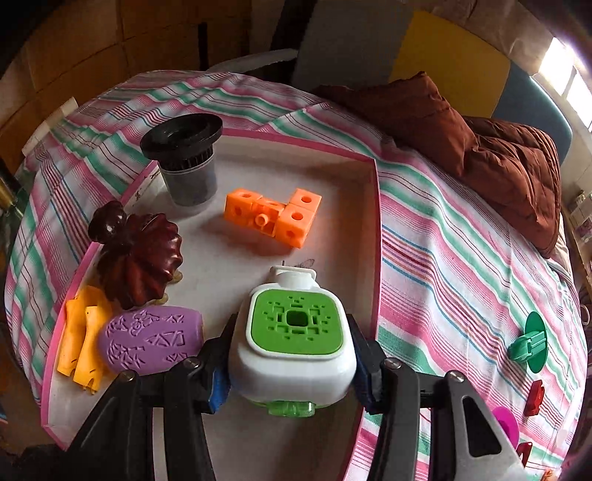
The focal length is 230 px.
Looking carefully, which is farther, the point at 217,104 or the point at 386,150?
the point at 217,104

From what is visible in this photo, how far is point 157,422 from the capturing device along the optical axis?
93mm

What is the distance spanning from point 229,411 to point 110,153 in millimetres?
330

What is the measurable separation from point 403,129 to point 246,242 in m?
0.26

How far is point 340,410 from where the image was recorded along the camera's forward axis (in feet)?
0.34

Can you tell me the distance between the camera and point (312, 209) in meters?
0.15

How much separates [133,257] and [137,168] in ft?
0.53

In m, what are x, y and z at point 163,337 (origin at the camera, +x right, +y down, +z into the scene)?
(-0.064, 0.040, 0.096)

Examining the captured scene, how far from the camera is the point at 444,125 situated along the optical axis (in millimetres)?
204

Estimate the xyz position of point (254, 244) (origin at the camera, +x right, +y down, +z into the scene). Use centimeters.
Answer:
(-2.6, -1.0, 15.8)

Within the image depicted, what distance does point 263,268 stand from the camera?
0.491ft

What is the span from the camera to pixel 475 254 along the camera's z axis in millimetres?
188

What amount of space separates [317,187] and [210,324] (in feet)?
0.46

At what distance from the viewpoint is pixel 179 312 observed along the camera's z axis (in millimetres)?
109

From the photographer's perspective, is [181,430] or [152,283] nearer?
[181,430]

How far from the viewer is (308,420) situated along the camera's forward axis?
106 mm

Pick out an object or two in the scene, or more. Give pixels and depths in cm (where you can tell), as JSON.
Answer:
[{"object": "black cup", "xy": [185, 159], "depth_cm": 12.1}, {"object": "dark brown pumpkin lid", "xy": [141, 255], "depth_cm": 10.6}, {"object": "brown jacket", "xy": [481, 148]}, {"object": "orange clip", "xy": [83, 348]}]

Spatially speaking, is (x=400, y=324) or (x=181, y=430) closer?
(x=181, y=430)
